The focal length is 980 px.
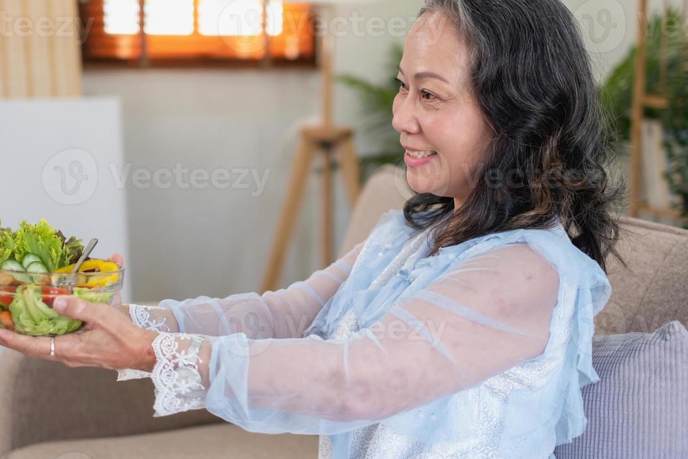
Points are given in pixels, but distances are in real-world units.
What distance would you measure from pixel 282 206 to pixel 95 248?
0.95 m

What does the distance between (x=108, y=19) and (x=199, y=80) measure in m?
0.40

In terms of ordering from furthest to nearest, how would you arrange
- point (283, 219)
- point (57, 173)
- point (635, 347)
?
1. point (283, 219)
2. point (57, 173)
3. point (635, 347)

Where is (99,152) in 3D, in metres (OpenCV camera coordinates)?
(-0.75, -0.23, 2.96)

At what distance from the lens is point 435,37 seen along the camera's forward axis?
52.1 inches

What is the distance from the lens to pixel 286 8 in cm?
373

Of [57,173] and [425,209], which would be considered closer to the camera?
[425,209]

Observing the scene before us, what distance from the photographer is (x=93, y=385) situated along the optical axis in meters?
2.08

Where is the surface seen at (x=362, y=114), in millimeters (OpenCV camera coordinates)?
(72, -456, 3905)

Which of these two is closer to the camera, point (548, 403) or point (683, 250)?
point (548, 403)

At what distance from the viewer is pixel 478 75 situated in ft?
4.23

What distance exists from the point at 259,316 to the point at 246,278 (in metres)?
2.31

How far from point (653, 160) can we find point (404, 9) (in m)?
1.28

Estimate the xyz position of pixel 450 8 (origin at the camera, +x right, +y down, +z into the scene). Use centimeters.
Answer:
(14, -30, 133)

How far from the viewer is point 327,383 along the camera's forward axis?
1119mm

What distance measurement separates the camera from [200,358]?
113 cm

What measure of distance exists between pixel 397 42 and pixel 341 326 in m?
2.64

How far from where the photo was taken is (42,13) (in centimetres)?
297

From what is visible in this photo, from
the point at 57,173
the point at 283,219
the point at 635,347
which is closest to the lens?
the point at 635,347

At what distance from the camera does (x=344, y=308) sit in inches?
58.7

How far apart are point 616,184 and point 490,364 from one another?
0.41m

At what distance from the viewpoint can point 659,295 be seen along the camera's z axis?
1.57m

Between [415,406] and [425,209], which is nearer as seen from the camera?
[415,406]
